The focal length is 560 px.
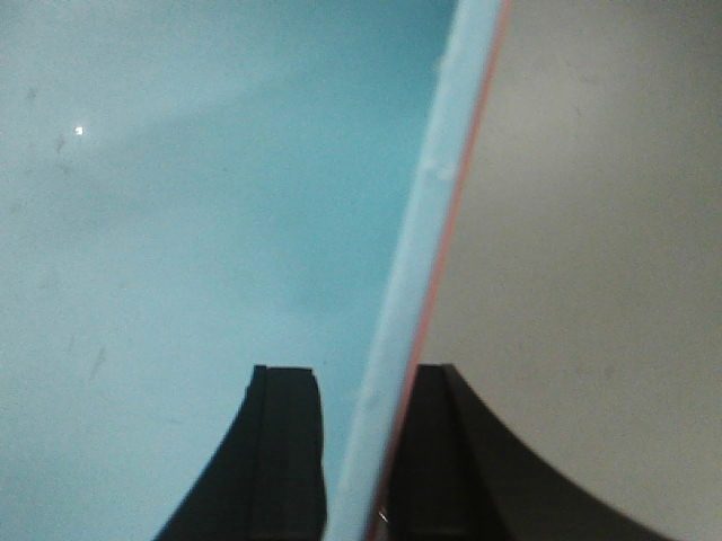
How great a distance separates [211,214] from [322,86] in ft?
0.20

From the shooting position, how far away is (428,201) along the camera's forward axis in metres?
0.18

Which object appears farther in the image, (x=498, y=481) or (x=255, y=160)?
(x=255, y=160)

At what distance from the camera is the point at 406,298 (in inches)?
4.54

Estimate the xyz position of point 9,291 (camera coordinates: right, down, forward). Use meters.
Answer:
(-0.128, 0.015, 0.205)

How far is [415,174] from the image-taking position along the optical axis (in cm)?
20.8

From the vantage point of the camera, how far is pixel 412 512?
7.9 cm

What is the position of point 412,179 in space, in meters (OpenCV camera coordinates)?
(0.020, -0.027, 0.209)

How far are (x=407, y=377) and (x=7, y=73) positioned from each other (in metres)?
0.18

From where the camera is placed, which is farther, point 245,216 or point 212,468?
point 245,216

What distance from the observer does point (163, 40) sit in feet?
0.62

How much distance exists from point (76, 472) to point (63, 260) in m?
0.08

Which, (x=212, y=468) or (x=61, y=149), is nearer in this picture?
(x=212, y=468)

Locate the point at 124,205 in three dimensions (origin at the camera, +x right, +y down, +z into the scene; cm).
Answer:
(-8.4, -1.6, 19.9)

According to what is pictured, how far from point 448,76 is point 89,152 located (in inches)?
5.20

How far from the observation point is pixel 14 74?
0.19m

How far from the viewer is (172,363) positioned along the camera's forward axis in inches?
8.20

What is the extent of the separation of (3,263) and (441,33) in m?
0.18

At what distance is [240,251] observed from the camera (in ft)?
0.67

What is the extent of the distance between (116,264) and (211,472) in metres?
0.14

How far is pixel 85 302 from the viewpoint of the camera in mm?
204
